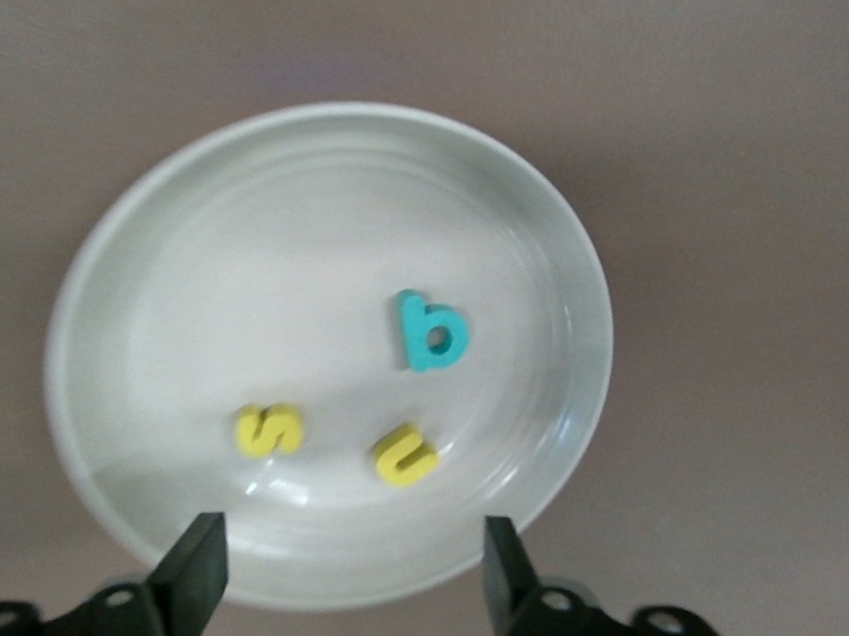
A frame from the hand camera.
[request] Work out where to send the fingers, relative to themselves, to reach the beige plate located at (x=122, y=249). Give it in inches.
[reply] left by 3.0 in, up by 3.4 in and forward by 0.8 in
